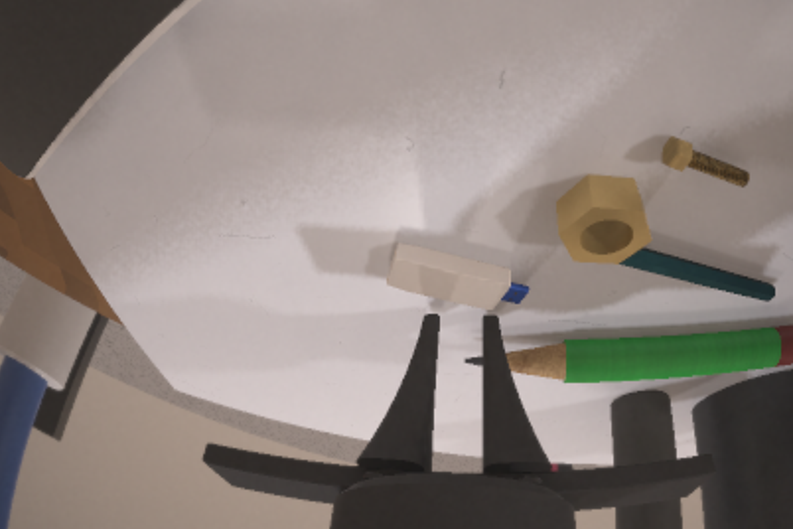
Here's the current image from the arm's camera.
how far is the point at (152, 316) in front of gripper along the direction its pointing
Answer:
Approx. 15 millimetres.
Need to know: does aligning with the point at (223, 283) require a leftward move of the jaws?
Answer:
Yes.
Figure out whether the cylinder lies left or right of the hand.
Answer:
Right.
Straight-line distance, gripper fingertips to the marker?
Answer:
Approx. 70 millimetres.
By how much, and which way, is the nut at (600, 206) off to the side of the gripper?
Answer:
30 millimetres to the right.
Align with the driver bit: left or right?
Answer:
Right.
Estimate the left/right move needed to align the gripper with the plug.
Answer:
2 millimetres to the left.
Work out how far left or right the point at (152, 316) is from the claw.
Answer:
146 millimetres to the left.
